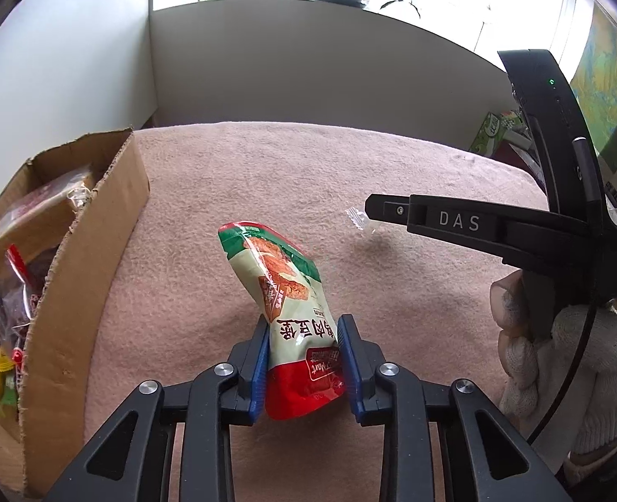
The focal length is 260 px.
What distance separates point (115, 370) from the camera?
0.101m

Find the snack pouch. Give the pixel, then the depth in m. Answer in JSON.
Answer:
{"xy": [288, 311], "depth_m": 0.103}

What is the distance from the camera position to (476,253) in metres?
0.196

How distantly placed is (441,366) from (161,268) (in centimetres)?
18.8

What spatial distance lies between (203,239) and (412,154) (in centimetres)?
25.4

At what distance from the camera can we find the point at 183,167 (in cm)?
20.9

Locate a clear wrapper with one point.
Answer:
(358, 219)

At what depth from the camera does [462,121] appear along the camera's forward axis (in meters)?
0.697

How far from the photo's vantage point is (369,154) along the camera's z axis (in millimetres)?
259

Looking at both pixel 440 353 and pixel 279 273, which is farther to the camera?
pixel 440 353

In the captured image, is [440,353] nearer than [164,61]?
Yes

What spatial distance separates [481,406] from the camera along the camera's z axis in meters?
0.055

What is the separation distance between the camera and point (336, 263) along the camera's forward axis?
0.549ft

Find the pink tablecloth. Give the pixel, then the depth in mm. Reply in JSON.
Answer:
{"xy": [311, 178], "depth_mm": 218}

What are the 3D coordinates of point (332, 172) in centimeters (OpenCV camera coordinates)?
(2.3, -7.3, 22.8)

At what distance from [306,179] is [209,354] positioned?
160mm

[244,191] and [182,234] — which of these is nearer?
[182,234]

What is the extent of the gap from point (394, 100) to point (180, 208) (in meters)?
0.729

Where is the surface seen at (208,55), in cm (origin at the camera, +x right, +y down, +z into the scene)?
(-26.1, -51.6, 48.7)

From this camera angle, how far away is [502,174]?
31.1 centimetres
